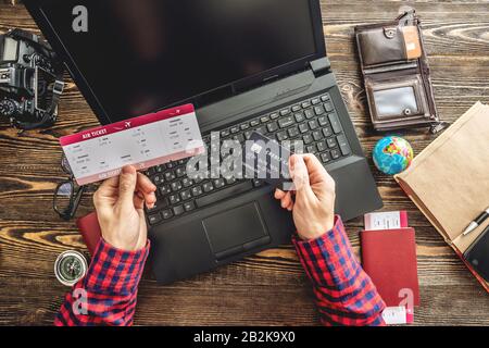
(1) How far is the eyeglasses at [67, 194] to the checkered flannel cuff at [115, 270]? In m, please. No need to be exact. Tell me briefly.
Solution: Looks like 0.17 metres.
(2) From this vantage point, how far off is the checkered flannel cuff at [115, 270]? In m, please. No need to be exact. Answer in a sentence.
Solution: I'd estimate 0.92 metres.
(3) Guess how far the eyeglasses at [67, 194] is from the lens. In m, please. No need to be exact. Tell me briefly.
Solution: Close to 1.00 metres.
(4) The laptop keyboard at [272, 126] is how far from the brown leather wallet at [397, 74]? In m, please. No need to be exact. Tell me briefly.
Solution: Best guess: 0.24 metres.
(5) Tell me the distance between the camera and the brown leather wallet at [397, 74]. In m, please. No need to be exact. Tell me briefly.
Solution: Approximately 1.00 metres.
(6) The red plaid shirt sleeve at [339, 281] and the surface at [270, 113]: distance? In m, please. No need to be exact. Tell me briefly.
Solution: Approximately 0.28 metres.
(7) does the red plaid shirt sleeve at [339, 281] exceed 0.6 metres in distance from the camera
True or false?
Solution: True
